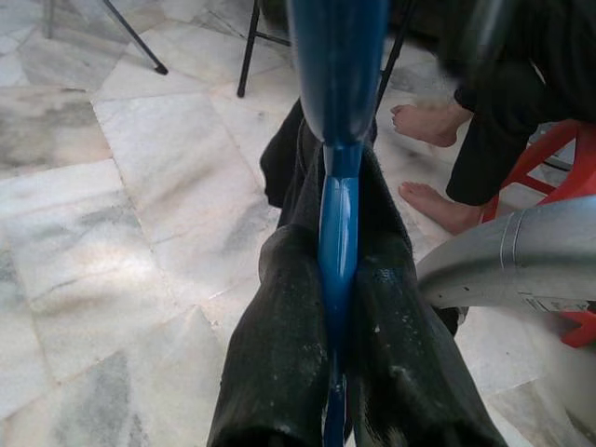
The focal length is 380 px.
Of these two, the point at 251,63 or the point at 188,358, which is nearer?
the point at 188,358

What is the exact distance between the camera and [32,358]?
0.73 metres

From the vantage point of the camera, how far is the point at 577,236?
309 millimetres

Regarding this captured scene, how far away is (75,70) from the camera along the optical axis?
112.8cm

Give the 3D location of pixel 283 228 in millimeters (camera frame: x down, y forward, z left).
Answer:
(1, 92, 4)

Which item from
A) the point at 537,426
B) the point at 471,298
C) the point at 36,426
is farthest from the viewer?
the point at 537,426

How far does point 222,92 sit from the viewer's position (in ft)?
3.74

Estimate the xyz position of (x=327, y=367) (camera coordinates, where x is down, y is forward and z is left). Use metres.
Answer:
(0.023, 0.061, -0.004)

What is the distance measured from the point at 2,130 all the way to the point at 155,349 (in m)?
0.74

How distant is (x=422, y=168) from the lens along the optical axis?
3.577ft

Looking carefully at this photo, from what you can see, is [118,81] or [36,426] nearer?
[36,426]

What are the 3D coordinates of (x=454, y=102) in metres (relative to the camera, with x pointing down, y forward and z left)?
(-0.288, 0.900, -0.365)

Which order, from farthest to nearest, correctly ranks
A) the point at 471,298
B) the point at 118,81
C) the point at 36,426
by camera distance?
the point at 118,81 > the point at 36,426 > the point at 471,298

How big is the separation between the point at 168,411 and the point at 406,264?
780 millimetres

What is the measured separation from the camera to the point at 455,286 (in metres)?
0.44

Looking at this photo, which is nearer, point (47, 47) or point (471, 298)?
point (471, 298)

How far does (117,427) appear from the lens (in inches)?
27.31

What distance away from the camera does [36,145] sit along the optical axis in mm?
980

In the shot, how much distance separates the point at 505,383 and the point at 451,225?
38.0cm

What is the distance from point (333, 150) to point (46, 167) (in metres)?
1.10

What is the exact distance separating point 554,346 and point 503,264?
0.72 metres

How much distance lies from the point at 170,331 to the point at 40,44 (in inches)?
40.28

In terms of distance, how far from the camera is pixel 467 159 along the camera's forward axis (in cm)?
78.8
